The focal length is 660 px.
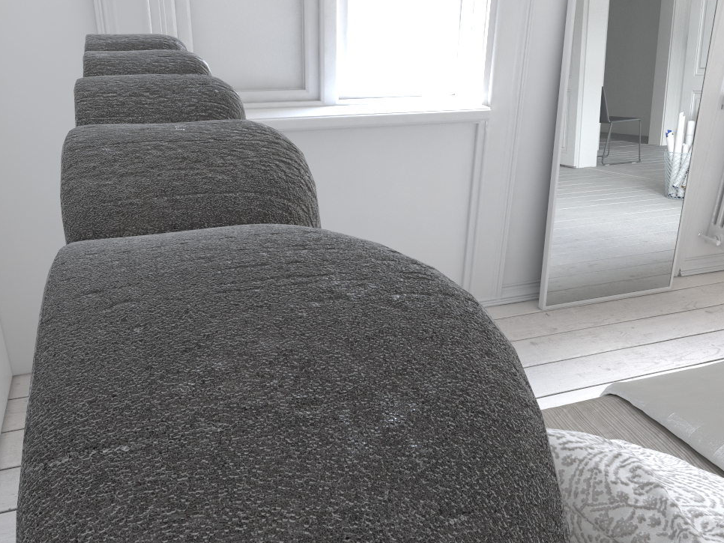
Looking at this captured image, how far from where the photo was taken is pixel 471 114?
2.30 meters

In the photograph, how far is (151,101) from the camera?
0.40 m

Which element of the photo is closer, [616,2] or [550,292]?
[616,2]

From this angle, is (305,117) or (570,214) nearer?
(305,117)

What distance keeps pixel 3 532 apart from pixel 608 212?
2305 millimetres

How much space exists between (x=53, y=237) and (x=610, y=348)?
1.95 m

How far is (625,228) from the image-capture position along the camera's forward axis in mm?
2726

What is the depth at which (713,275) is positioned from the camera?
308cm

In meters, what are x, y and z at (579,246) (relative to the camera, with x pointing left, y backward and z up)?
(-0.88, -2.67, 0.10)

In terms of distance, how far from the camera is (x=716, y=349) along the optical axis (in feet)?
8.04

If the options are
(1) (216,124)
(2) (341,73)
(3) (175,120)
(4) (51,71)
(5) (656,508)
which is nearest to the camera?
(1) (216,124)

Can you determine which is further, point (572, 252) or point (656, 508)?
point (572, 252)

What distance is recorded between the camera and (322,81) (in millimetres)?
2244

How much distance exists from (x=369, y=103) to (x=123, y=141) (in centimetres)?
212

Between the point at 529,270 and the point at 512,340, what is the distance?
0.42m

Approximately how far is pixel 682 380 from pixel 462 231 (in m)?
1.38

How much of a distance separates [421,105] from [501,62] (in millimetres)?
318

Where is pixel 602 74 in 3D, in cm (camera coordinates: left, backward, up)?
(-89, -245, 73)

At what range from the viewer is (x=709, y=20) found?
8.31 ft

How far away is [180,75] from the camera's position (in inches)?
17.9

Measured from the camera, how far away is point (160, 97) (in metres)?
0.41

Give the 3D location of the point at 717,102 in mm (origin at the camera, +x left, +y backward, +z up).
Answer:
(-1470, -2736, 700)

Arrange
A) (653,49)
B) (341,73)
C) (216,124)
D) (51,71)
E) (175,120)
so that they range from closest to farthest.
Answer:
1. (216,124)
2. (175,120)
3. (51,71)
4. (341,73)
5. (653,49)
